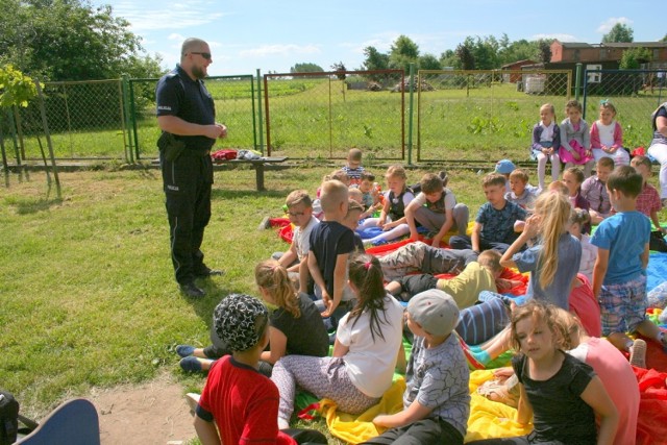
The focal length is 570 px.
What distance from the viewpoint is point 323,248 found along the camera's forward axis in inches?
167

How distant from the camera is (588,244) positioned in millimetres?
4930

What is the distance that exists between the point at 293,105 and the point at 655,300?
14.7 m

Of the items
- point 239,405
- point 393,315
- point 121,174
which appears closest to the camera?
point 239,405

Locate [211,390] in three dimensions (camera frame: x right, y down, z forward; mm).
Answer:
(-496, 680, 2299)

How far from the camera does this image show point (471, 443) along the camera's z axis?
9.23 feet

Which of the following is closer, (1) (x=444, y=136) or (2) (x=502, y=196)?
(2) (x=502, y=196)

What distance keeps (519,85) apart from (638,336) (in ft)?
78.8

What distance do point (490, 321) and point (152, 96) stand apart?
68.3 ft

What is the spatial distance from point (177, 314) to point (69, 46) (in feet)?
74.1

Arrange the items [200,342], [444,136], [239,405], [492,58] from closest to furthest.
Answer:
[239,405], [200,342], [444,136], [492,58]

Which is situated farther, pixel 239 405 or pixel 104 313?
pixel 104 313

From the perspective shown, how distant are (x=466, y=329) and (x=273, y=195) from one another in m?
5.92

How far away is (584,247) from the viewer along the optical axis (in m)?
4.85

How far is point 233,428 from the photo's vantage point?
2234 mm

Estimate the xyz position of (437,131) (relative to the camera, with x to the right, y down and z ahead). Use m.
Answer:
(2.92, -2.56, 16.00)

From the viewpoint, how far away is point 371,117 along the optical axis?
18.2 metres

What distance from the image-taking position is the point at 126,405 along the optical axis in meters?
3.58

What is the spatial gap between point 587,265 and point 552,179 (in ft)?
15.1

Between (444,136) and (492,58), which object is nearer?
(444,136)

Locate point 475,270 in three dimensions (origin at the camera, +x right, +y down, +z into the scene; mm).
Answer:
(1171, 395, 4672)

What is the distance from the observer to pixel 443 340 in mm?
2850

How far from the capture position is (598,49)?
61344mm
